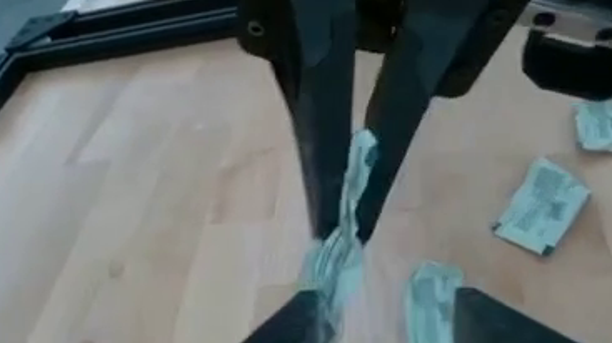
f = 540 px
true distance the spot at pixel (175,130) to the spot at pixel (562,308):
0.31 m
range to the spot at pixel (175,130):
0.44 m
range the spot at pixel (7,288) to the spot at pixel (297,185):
0.20 m
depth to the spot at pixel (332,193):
0.12 m
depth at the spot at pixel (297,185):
0.36 m
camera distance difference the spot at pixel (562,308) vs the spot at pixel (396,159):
0.12 m
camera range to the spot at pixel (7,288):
0.36 m
